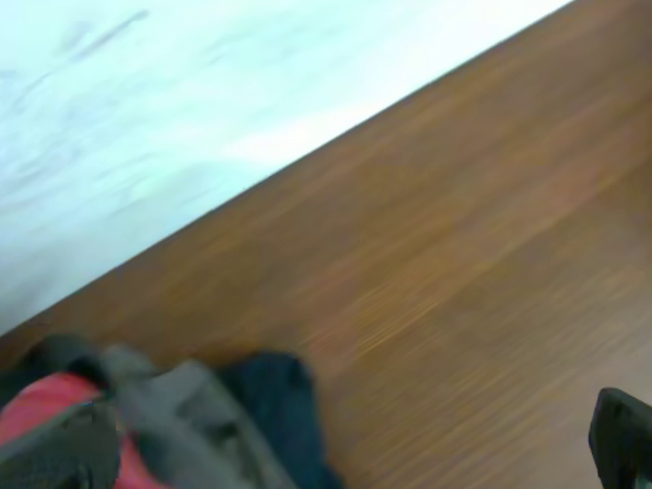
the white wall near column 101, row 109 depth from viewpoint:
9.3 inches
farther from camera (the surface at column 628, row 375 vs the grey garment near column 196, row 423):
The surface at column 628, row 375
the surface at column 339, row 226 depth (from camera):
13.9 inches
the surface at column 353, row 116 distance from viewpoint:
14.6 inches
